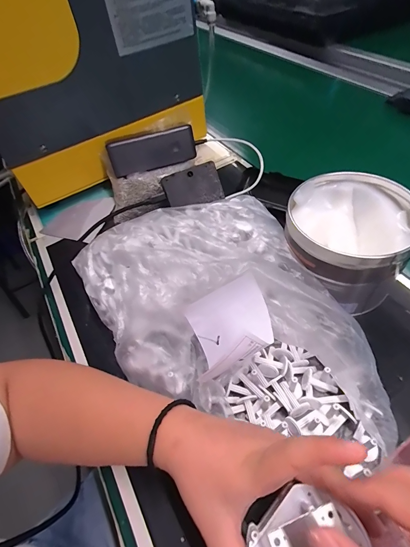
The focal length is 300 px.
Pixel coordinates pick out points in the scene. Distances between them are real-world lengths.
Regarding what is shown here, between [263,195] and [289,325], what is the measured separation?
0.252 metres

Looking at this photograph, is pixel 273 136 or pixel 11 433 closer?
pixel 11 433

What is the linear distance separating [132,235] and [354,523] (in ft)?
1.022

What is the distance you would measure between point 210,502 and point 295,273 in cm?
20.8

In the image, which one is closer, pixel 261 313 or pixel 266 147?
pixel 261 313

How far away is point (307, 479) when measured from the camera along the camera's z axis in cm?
19.2

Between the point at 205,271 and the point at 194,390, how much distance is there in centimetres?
11.4

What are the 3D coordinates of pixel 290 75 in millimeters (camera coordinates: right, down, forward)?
(285, -662, 1005)

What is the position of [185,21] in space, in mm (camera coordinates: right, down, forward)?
(-27, -351, 417)

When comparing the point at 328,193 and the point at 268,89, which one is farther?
the point at 268,89

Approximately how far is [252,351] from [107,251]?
21.2cm

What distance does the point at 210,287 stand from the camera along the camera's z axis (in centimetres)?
26.9

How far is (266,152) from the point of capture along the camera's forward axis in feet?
4.102

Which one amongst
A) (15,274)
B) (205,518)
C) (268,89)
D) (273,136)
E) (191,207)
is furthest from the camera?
(15,274)

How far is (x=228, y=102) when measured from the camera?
3.617 feet

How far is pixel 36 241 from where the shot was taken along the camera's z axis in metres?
0.475

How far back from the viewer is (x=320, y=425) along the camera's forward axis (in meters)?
0.269

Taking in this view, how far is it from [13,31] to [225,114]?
87.8cm

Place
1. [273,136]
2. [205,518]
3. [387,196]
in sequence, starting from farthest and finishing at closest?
[273,136]
[387,196]
[205,518]

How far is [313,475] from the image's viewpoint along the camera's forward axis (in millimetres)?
192

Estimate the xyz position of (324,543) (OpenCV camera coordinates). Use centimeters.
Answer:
(5.5, 12.4, 13.7)

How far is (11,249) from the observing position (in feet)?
5.078

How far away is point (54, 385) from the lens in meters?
0.257
